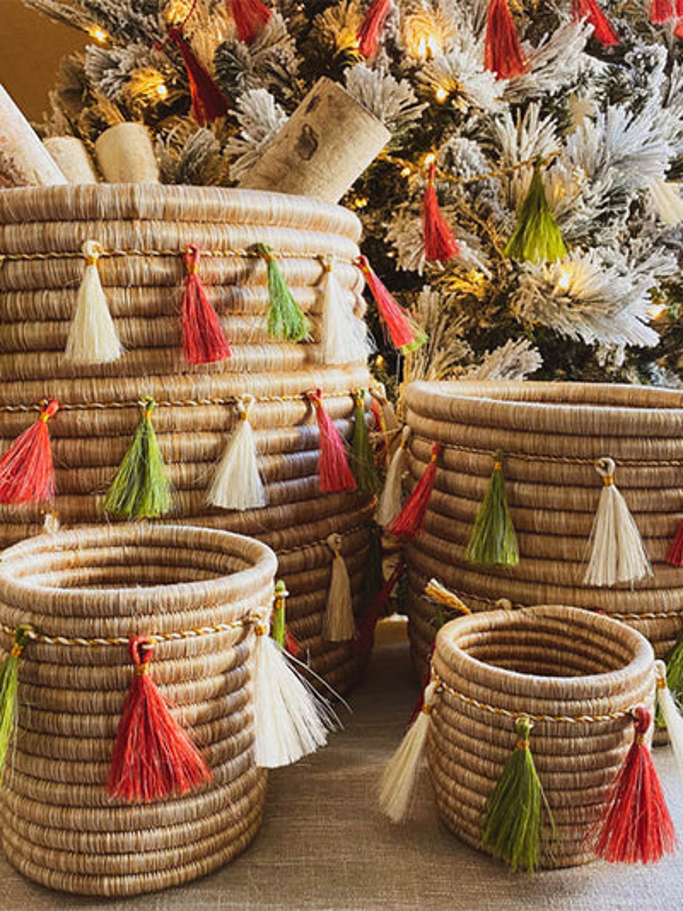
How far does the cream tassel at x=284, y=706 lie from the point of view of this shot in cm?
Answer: 80.1
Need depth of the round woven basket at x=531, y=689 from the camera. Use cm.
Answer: 78.5
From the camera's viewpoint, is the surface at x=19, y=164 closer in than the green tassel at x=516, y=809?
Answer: No.
